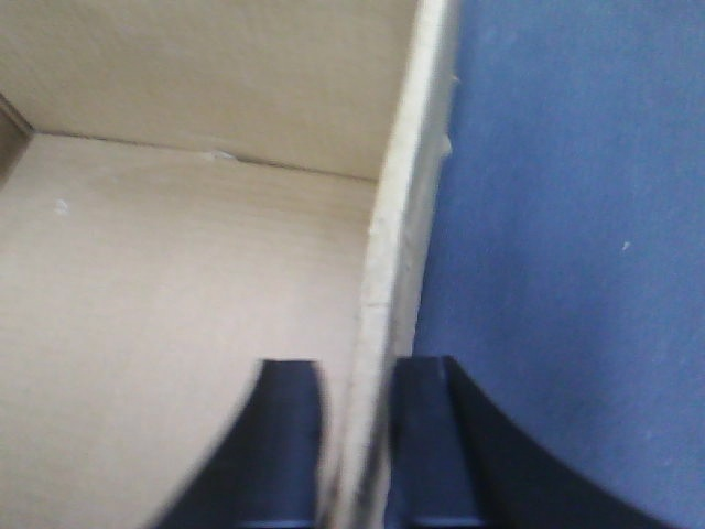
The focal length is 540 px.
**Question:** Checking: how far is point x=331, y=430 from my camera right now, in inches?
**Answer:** 10.2 in, roughly.

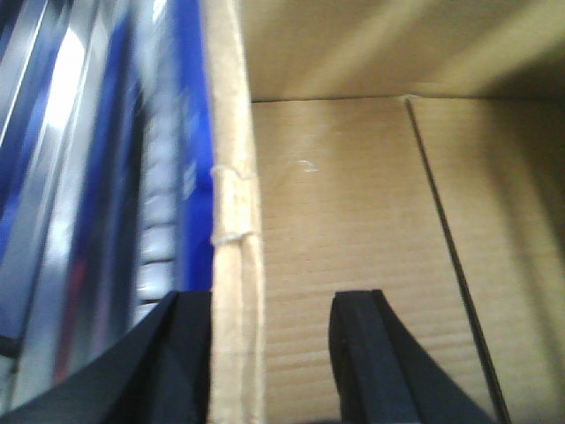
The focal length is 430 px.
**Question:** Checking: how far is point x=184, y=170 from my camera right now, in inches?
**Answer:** 14.8 in, roughly.

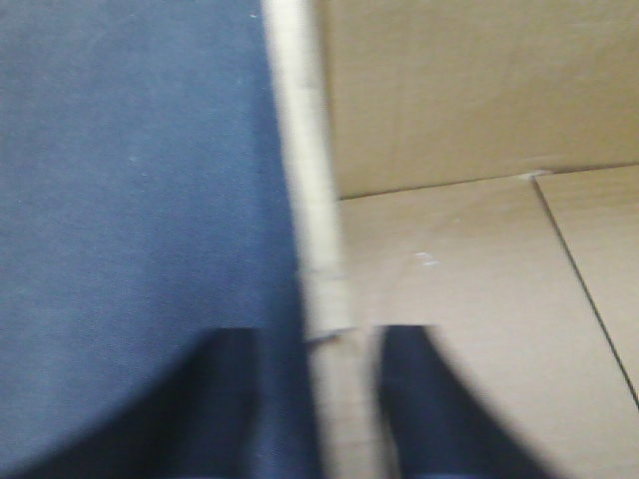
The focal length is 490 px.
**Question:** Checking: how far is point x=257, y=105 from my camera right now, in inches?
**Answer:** 15.9 in, roughly.

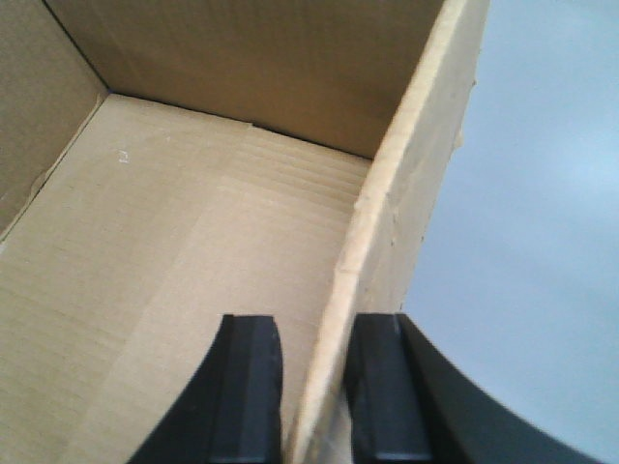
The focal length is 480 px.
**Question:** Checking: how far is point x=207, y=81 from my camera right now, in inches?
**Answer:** 13.1 in, roughly.

